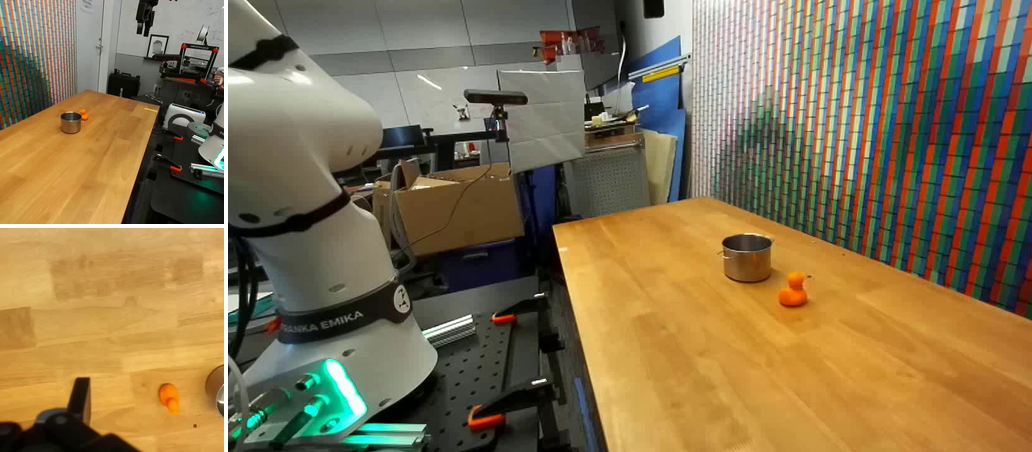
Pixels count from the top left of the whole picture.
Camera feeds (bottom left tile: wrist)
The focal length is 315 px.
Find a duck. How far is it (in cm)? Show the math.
Location: (169, 397)
Edge pixels: (167, 383), (170, 413)
Apparent span = √((170 − 167)² + (413 − 383)²) = 30 px
Real span ≈ 5.8 cm
Depth = focal length × real span / apparent span = 315 × 5.8 / 30 = 60.9 cm
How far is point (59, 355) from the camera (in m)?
0.599
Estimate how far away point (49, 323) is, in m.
0.578
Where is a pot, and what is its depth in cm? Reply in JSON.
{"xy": [213, 385], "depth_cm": 61.7}
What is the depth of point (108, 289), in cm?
56.2
